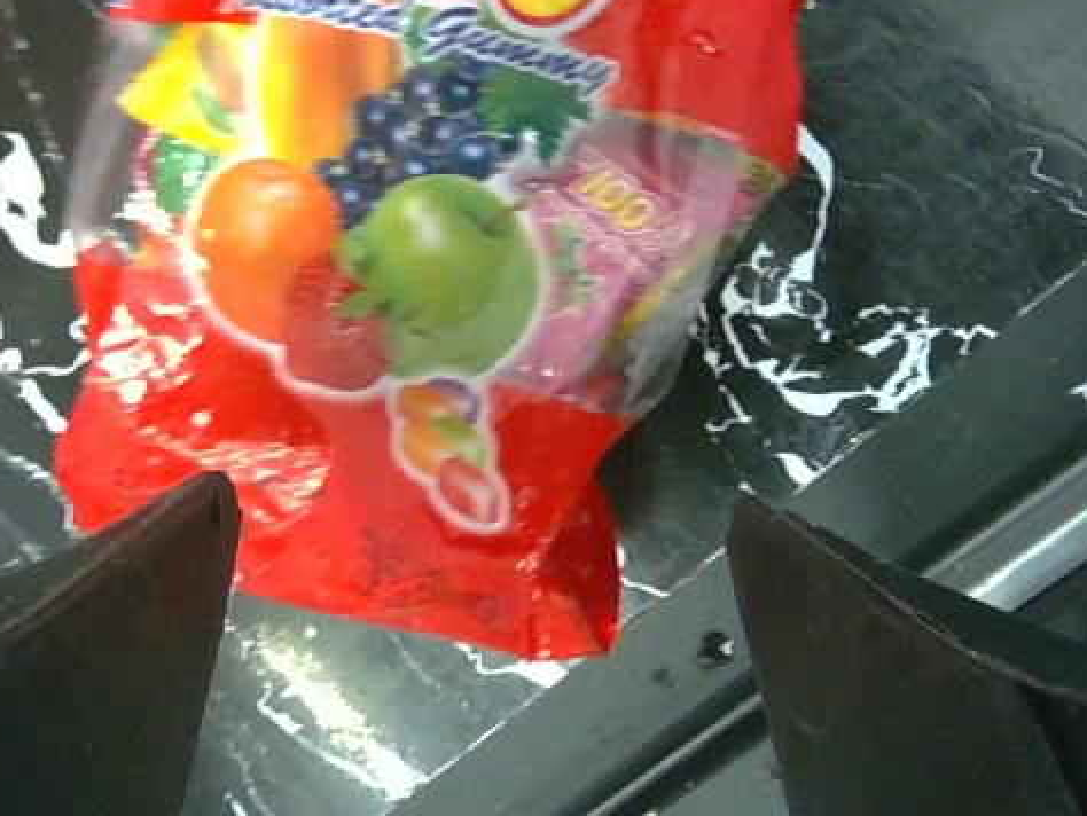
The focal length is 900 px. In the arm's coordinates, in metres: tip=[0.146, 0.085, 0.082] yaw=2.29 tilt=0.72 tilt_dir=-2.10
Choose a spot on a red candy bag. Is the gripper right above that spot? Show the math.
Red candy bag: at (443, 113)
Going straight down, the gripper lands at: (485, 509)
Error right in the image ≈ -0.010 m
Error up in the image ≈ 0.067 m
Image right, in the arm's axes = (cos(yaw), sin(yaw)) = (cos(2.29), sin(2.29)) = (-0.659, 0.752)
Image up, in the arm's axes = (-sin(yaw), cos(yaw)) = (-0.752, -0.659)
Move = error right · image right + error up · image up = -0.010 · (-0.659, 0.752) + 0.067 · (-0.752, -0.659) = (-0.044, -0.052) m
Target = tip + move = (0.146, 0.085) + (-0.044, -0.052) = (0.102, 0.033) m
Length of the move = √((-0.044)² + (-0.052)²) = 0.068 m
Lined up (within 0.02 m)? 0.068 ≥ 0.02, so no
